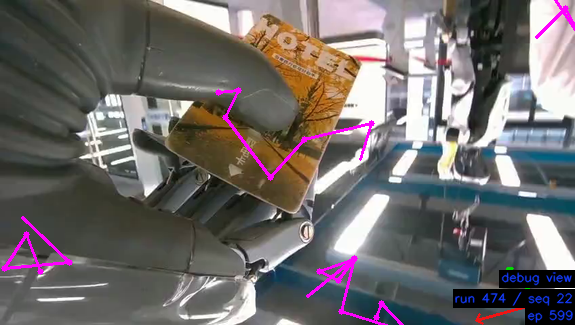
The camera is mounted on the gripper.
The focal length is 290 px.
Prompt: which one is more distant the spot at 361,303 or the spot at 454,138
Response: The spot at 361,303

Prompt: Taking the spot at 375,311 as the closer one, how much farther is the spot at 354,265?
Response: 1.2 feet

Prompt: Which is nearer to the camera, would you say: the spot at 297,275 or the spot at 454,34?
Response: The spot at 454,34

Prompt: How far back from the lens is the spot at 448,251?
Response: 7.2 feet

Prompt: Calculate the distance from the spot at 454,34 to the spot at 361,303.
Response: 6.5 feet

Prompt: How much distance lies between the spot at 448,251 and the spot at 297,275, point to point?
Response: 3.9 feet

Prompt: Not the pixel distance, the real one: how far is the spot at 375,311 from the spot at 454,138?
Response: 4.7 feet

